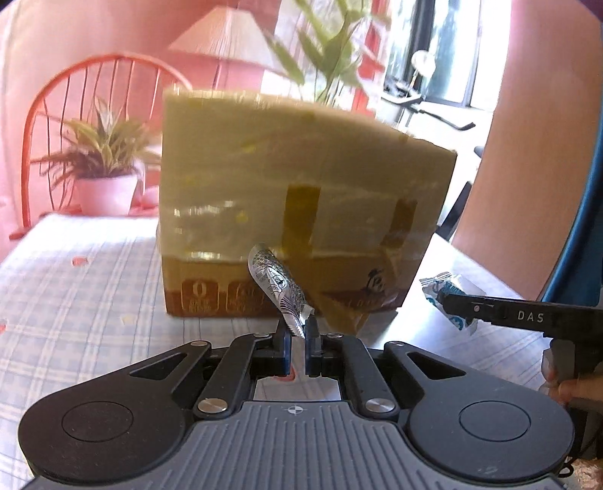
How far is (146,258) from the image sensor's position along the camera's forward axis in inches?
14.29

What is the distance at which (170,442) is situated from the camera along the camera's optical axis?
43 mm

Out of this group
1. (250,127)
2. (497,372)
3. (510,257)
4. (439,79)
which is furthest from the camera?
(439,79)

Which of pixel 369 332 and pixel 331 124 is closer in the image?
pixel 331 124

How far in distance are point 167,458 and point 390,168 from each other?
0.269 meters

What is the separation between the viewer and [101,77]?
1.158 feet

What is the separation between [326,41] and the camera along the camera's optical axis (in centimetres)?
57.8

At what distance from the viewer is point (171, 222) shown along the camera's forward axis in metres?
0.222

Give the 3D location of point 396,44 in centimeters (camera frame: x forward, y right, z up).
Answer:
(162.4, 70.9, 148.0)

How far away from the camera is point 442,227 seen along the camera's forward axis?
1.082 meters

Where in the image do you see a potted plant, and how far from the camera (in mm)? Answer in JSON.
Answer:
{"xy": [104, 165], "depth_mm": 445}

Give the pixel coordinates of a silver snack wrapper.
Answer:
[277,285]

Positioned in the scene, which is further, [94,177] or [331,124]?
[94,177]

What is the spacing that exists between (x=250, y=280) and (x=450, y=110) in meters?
1.570

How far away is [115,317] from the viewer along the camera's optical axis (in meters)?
0.257

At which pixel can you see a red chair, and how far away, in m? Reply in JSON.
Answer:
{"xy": [74, 112], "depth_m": 0.354}

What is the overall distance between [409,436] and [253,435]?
0.110ft

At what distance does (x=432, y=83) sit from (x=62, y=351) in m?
2.152

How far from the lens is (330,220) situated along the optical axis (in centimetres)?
26.5

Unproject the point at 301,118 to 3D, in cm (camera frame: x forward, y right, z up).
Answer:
(20.8, 0.0, 10.0)

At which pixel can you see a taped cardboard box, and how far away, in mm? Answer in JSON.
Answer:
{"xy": [297, 211], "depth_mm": 250}
